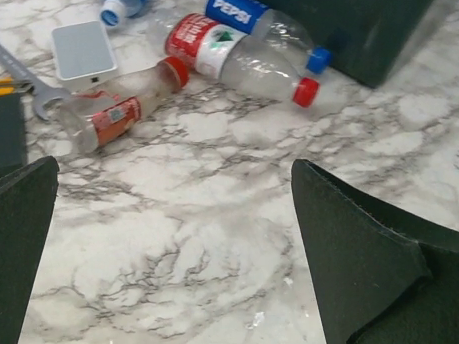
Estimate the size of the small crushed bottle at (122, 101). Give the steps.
True size ~ 14.9 cm
Edges: (68, 132), (184, 66)
Size in pixels = sqrt((184 - 68)**2 + (132 - 66)**2) = 133 px
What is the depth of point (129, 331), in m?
0.311
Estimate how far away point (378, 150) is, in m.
0.428
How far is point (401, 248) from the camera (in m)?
0.073
